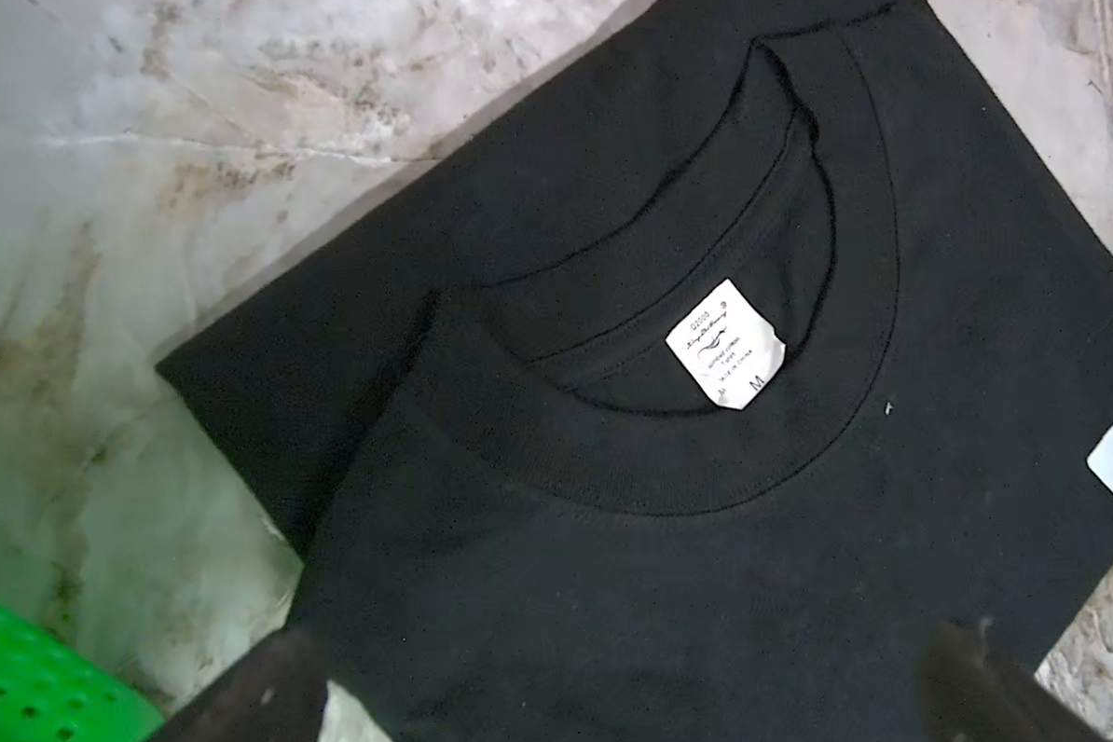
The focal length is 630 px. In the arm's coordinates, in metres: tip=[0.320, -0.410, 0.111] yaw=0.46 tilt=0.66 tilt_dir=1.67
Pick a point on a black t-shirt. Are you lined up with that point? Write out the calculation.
Black t-shirt: at (626, 589)
Where the gripper would land if lowered vertically: (545, 540)
Gap right in the image ≈ 0.023 m
Gap up in the image ≈ -0.014 m
Image right, in the arm's axes = (cos(yaw), sin(yaw)) = (cos(0.46), sin(0.46)) = (0.896, 0.444)
Image up, in the arm's axes = (-sin(yaw), cos(yaw)) = (-0.444, 0.896)
Move = gap right × image right + gap up × image up = 0.023 × (0.896, 0.444) + (-0.014) × (-0.444, 0.896) = (0.027, -0.002) m
Target = tip + move = (0.320, -0.410) + (0.027, -0.002) = (0.347, -0.412) m
Length of the move = √(0.027² + (-0.002)²) = 0.027 m
Lined up (within 0.02 m)? 0.027 ≥ 0.02, so no
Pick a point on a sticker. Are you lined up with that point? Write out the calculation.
Sticker: at (726, 344)
Where the gripper would land if lowered vertically: (545, 540)
Gap right in the image ≈ 0.056 m
Gap up in the image ≈ 0.050 m
Image right, in the arm's axes = (cos(yaw), sin(yaw)) = (cos(0.46), sin(0.46)) = (0.896, 0.444)
Image up, in the arm's axes = (-sin(yaw), cos(yaw)) = (-0.444, 0.896)
Move = gap right × image right + gap up × image up = 0.056 × (0.896, 0.444) + 0.050 × (-0.444, 0.896) = (0.028, 0.070) m
Target = tip + move = (0.320, -0.410) + (0.028, 0.070) = (0.348, -0.340) m
Length of the move = √(0.028² + 0.070²) = 0.075 m
Lined up (within 0.02 m)? 0.075 ≥ 0.02, so no
